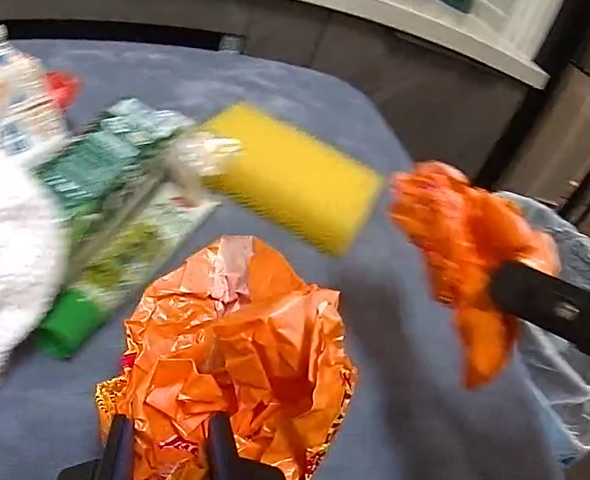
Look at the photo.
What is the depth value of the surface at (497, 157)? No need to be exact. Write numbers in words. one hundred six centimetres
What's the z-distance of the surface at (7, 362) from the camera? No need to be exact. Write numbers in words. eighteen centimetres
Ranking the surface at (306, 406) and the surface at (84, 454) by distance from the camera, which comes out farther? the surface at (84, 454)
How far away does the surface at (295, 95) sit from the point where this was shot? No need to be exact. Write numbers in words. forty-five centimetres
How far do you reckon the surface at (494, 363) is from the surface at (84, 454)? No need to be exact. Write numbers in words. seventeen centimetres
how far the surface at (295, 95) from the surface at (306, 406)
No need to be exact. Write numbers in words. thirty-eight centimetres
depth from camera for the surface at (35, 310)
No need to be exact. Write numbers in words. seventeen centimetres
